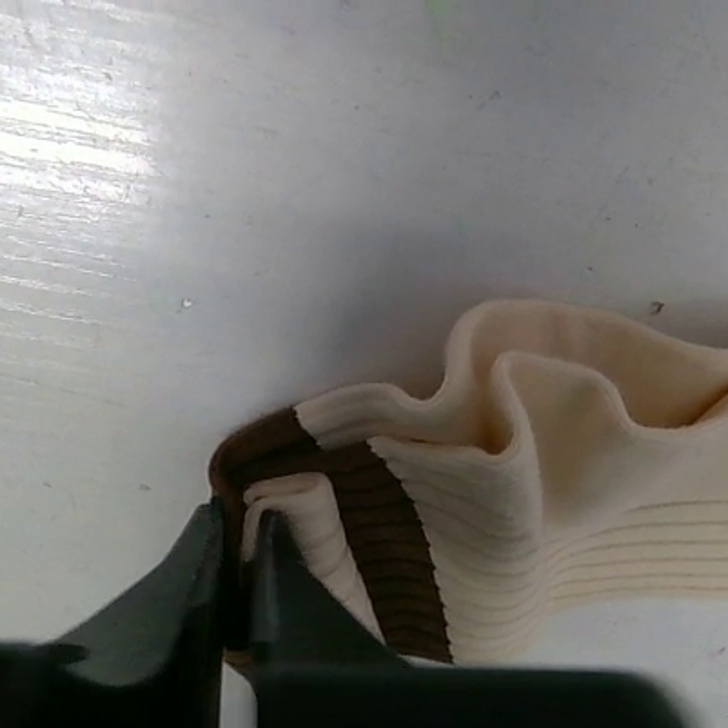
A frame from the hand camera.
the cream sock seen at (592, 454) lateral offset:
6.8 centimeters right
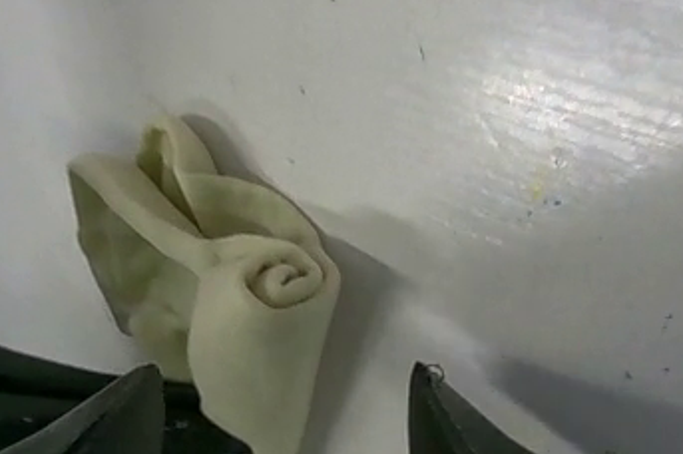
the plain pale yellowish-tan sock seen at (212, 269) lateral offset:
1.7 centimeters left
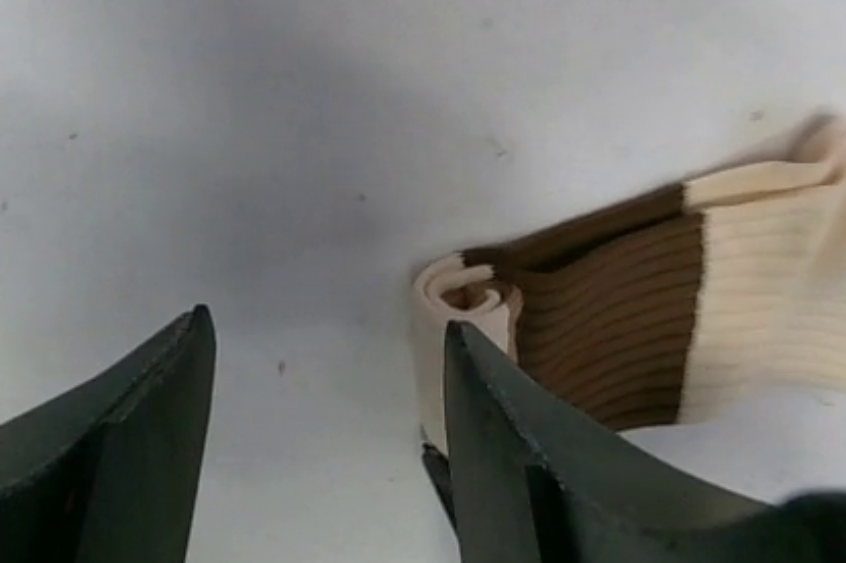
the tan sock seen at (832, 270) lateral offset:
15.5 centimeters right
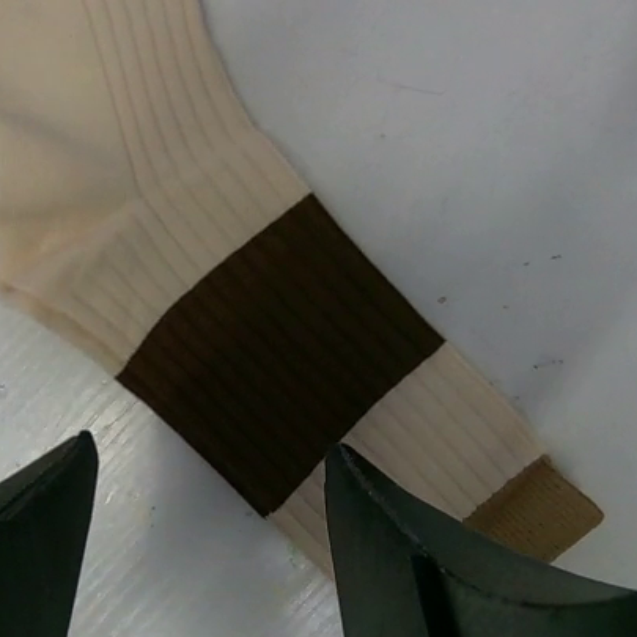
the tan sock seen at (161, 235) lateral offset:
1.9 centimeters left
